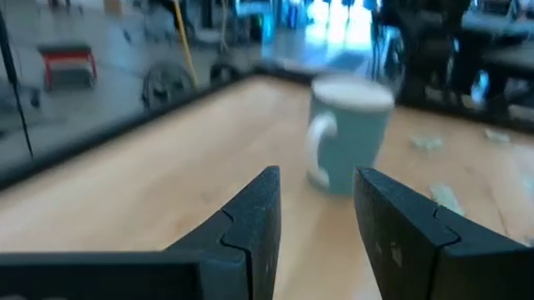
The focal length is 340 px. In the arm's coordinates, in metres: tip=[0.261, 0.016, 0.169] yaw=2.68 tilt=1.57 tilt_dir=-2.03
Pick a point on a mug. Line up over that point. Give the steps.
Mug: at (351, 99)
Where the gripper would land: below the image
Gap right in the image ≈ 0.064 m
Gap up in the image ≈ 0.245 m
Image right, in the arm's axes = (cos(yaw), sin(yaw)) = (cos(2.68), sin(2.68)) = (-0.895, 0.445)
Image up, in the arm's axes = (-sin(yaw), cos(yaw)) = (-0.445, -0.895)
Move = gap right · image right + gap up · image up = 0.064 · (-0.895, 0.445) + 0.245 · (-0.445, -0.895) = (-0.166, -0.191) m
Target = tip + move = (0.261, 0.016) + (-0.166, -0.191) = (0.095, -0.175) m
Length of the move = √((-0.166)² + (-0.191)²) = 0.253 m
Lined up before the move (within 0.02 m)? 0.253 ≥ 0.02, so no
